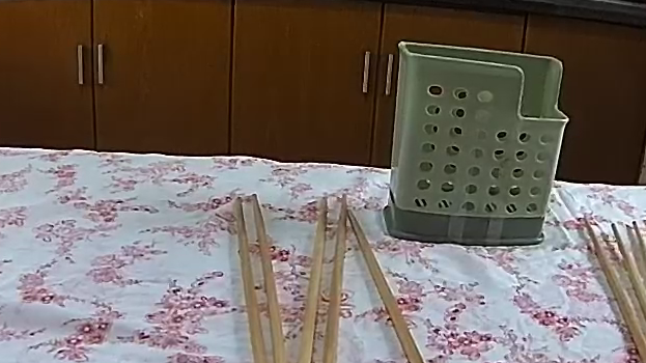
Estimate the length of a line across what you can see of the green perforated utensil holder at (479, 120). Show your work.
Actual size: about 12.9 cm
Edges: (393, 139), (558, 153)
Apparent size = sqrt((558 - 393)^2 + (153 - 139)^2) = 166 px
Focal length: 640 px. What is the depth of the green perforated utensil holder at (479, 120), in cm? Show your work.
Distance from the camera = focal length * actual size / apparent size = 640 * 12.9 / 166 = 49.7 cm
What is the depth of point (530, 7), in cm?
155.9
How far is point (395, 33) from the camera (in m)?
1.581
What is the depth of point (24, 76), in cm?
157.8
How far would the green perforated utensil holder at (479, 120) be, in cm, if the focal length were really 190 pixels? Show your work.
Distance from the camera = focal length * actual size / apparent size = 190 * 12.9 / 166 = 14.8 cm
